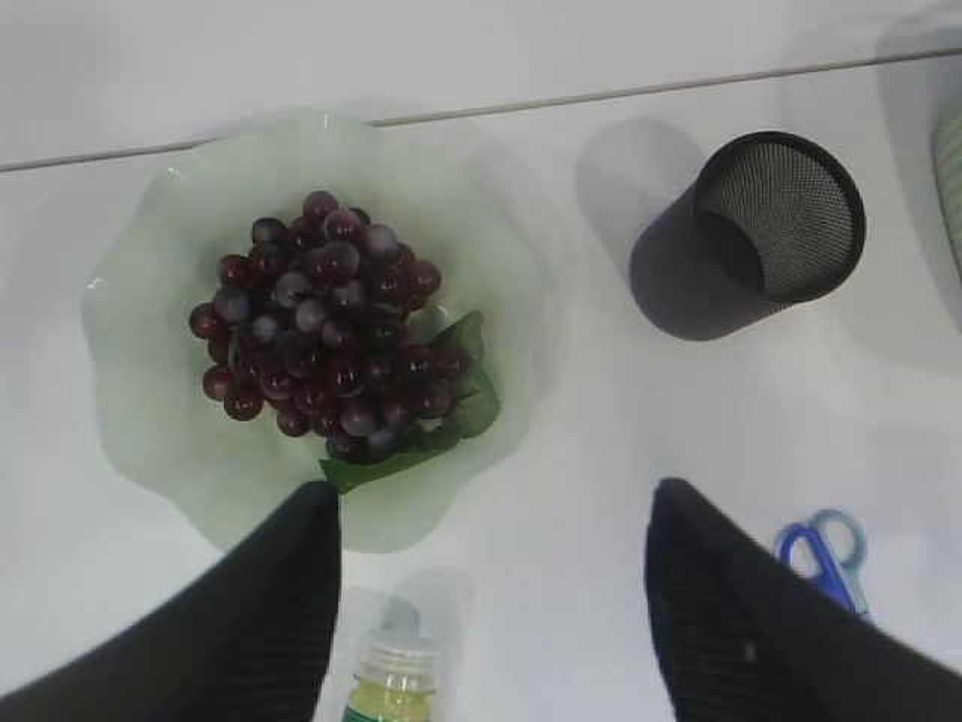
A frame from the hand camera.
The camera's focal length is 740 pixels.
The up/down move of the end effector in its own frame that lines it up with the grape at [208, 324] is 2.1 in down.
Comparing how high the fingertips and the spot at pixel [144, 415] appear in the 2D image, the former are lower.
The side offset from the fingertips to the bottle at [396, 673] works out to 1.7 in left.
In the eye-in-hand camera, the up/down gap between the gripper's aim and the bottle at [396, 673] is 7.6 in down.
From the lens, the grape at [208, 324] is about 14.5 in away.
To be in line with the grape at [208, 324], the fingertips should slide 5.5 in left.
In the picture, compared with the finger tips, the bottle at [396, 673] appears lower.
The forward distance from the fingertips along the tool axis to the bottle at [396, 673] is 6.3 in.
